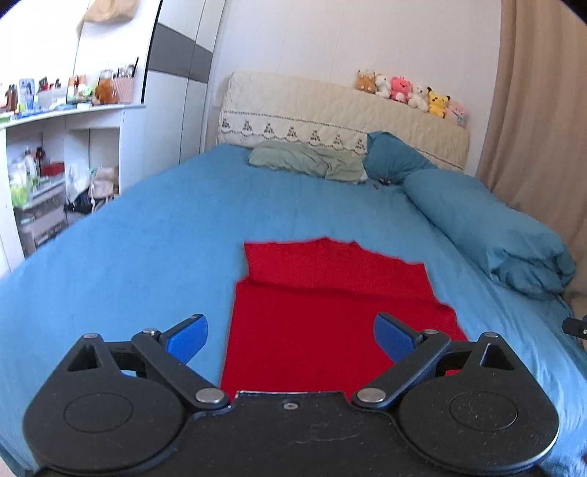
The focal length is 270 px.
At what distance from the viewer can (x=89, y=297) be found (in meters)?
0.358

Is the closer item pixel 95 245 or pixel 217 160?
pixel 95 245

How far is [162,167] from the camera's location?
1.261 metres

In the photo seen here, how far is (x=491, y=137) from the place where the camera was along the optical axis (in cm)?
121.0

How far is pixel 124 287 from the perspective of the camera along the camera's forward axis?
1.324ft

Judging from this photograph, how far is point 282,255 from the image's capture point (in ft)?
1.946

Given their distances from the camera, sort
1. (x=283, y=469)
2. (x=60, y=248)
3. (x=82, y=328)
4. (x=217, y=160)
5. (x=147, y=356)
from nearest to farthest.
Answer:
1. (x=283, y=469)
2. (x=147, y=356)
3. (x=82, y=328)
4. (x=60, y=248)
5. (x=217, y=160)

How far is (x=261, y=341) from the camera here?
377 millimetres

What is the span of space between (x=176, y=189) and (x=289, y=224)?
410 mm

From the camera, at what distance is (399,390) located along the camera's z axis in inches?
2.40

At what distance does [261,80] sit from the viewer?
59.86 inches

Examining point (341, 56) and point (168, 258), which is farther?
point (341, 56)

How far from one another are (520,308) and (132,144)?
1.479m

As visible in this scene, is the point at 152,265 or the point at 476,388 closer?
the point at 476,388

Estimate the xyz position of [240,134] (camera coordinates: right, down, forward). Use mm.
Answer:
(-341, -794, 1648)

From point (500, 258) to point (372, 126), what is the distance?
1.287 metres

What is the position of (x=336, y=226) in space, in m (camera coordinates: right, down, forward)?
(0.137, -0.084, 0.823)

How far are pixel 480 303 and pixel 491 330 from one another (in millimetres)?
105

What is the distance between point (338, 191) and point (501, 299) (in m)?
0.827

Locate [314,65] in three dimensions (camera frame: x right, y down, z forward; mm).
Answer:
(157, -1275, 1511)

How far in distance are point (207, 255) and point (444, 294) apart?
0.557 metres

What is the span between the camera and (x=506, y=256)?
0.656m

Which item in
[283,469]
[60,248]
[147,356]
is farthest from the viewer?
[60,248]
